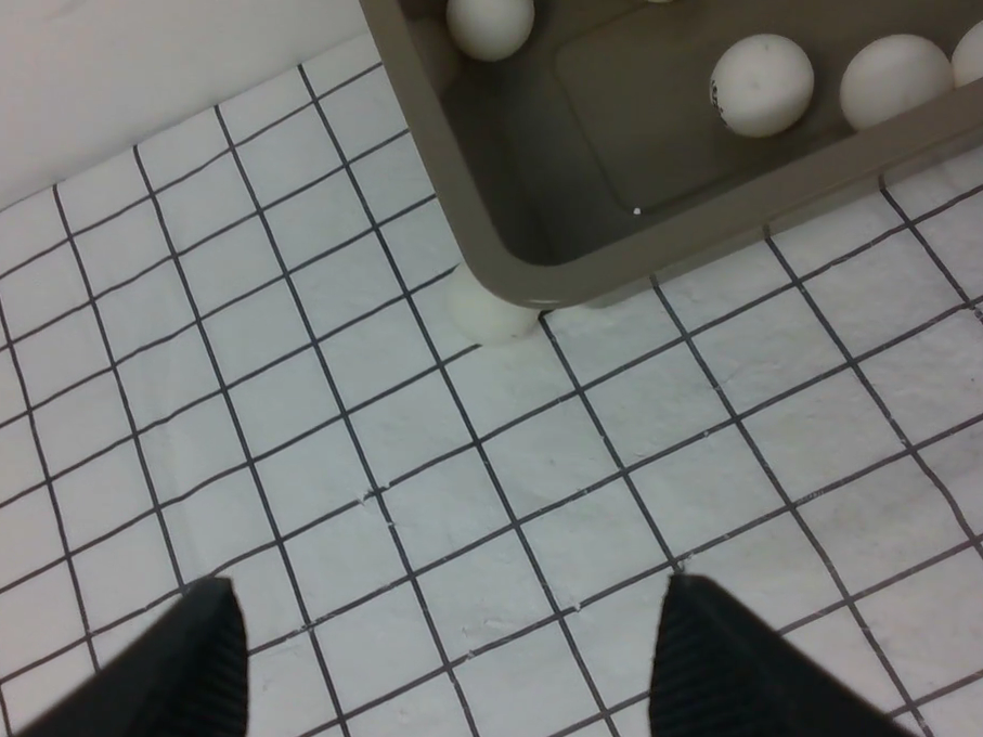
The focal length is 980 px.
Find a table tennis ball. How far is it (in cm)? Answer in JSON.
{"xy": [762, 74], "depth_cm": 38.8}
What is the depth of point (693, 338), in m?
0.396
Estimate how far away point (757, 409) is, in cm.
38.0
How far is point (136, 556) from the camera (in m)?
0.433
